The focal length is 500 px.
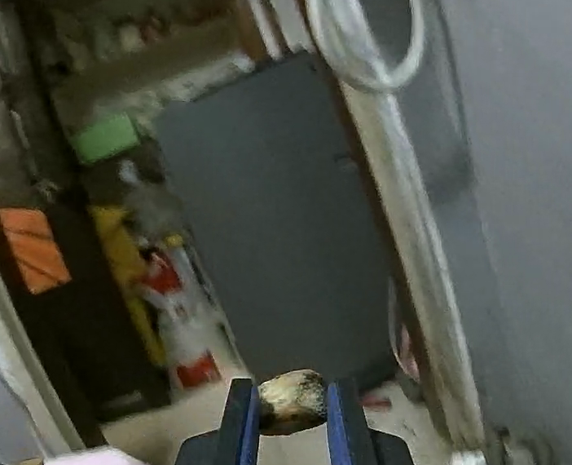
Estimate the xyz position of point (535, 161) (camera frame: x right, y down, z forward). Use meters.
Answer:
(0.333, -0.099, 0.607)

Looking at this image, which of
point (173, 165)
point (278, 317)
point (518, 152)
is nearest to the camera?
point (518, 152)

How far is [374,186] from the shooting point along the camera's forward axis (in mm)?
869

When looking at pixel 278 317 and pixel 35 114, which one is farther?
pixel 35 114

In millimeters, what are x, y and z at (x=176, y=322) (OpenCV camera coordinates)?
(-375, 305, 1668)

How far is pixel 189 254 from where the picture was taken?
174.9 centimetres

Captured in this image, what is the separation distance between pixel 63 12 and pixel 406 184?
1763 mm

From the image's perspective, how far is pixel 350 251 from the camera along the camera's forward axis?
1.195 m

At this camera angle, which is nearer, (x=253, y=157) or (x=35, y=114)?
(x=253, y=157)

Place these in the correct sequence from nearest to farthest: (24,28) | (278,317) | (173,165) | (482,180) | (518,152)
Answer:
1. (518,152)
2. (482,180)
3. (173,165)
4. (278,317)
5. (24,28)

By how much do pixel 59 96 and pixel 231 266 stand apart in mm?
1245

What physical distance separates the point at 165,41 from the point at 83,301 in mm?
1096

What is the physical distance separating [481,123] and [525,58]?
0.174 meters

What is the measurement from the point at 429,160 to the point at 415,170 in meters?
0.031

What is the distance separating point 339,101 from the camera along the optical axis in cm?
86.7

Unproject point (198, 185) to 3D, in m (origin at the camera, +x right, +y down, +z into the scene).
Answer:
(-0.195, -0.105, 1.104)

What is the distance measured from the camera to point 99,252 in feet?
5.086

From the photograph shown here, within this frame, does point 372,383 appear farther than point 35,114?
No

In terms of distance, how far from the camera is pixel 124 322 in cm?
158.6

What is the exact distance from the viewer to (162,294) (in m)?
1.665

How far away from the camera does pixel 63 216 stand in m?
1.508

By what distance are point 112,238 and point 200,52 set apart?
859 millimetres

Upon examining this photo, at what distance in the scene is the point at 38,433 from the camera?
75.8 cm
